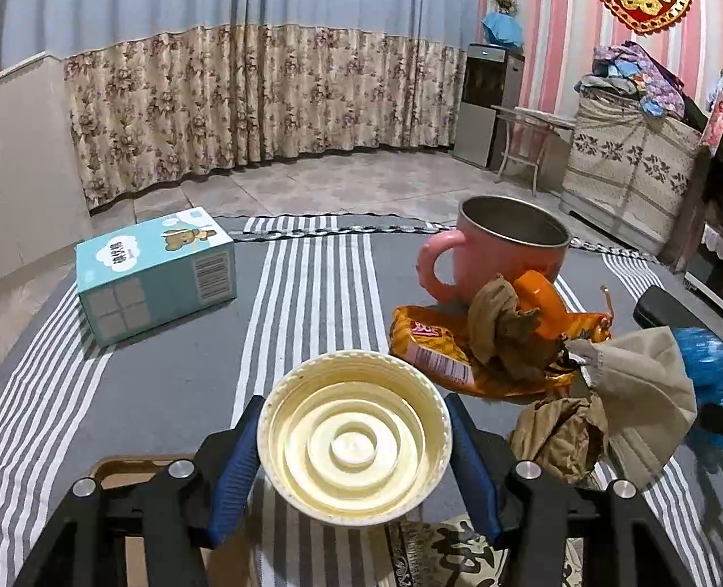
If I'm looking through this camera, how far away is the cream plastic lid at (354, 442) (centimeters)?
About 10 centimeters.
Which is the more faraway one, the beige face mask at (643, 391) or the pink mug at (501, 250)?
The pink mug.
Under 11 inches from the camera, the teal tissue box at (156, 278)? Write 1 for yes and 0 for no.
1
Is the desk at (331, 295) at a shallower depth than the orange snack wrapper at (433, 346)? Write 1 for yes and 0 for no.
0
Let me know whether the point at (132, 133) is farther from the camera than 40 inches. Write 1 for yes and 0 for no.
1
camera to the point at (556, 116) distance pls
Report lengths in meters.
About 1.98 meters.
